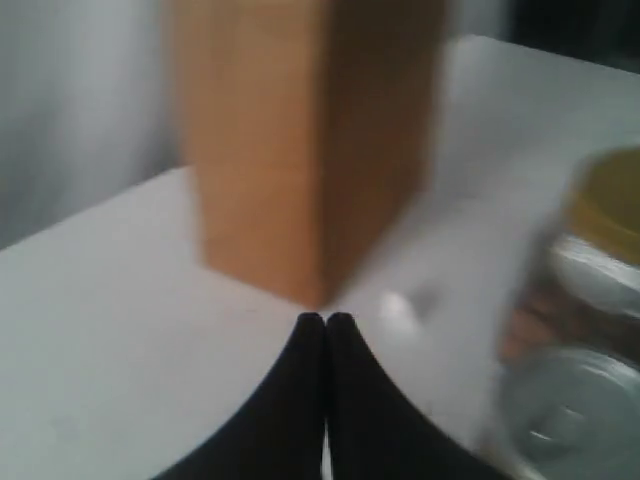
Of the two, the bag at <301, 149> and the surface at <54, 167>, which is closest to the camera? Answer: The bag at <301, 149>.
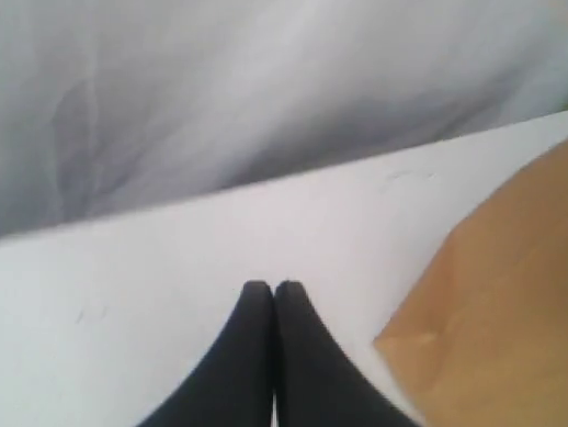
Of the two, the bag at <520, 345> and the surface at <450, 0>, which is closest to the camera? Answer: The bag at <520, 345>.
